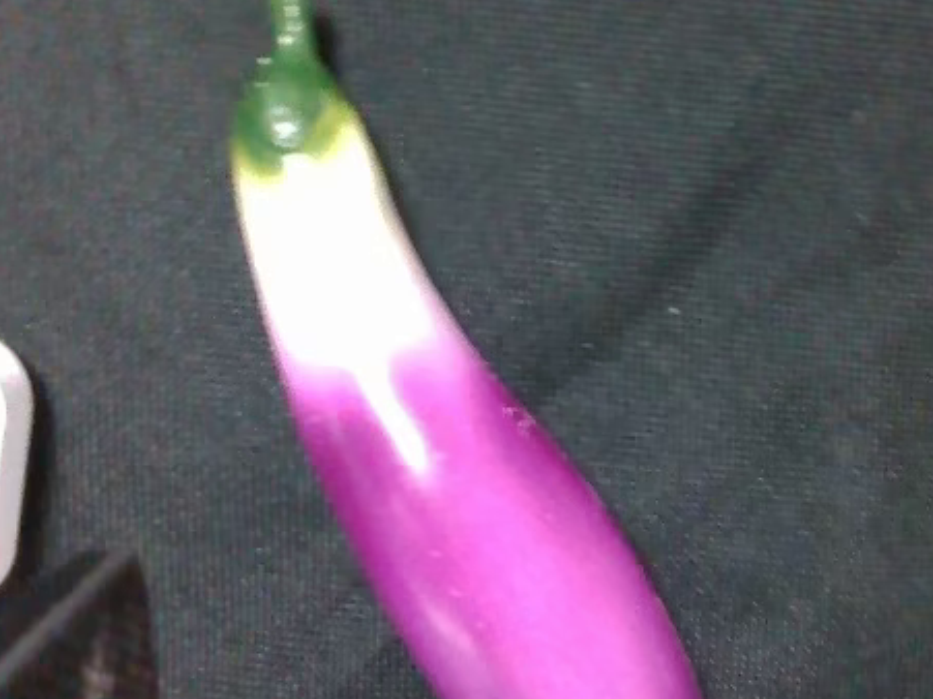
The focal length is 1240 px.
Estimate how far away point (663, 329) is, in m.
0.281
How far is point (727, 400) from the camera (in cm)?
28.4
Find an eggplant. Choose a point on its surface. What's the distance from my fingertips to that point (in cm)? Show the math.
Where the fingertips would meet: at (645, 627), depth ≈ 12.0 cm
Eggplant: at (458, 528), depth ≈ 23.7 cm
Ahead = object depth - fingertip depth = 23.7 - 12.0 = 11.7 cm
Right of the fingertips ≈ -3.1 cm
Down from the fingertips ≈ 1.1 cm
Total distance = √(ahead² + right² + down²) = √(11.7² + (-3.1)² + 1.1²) = 12.2 cm
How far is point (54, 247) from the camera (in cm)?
27.0
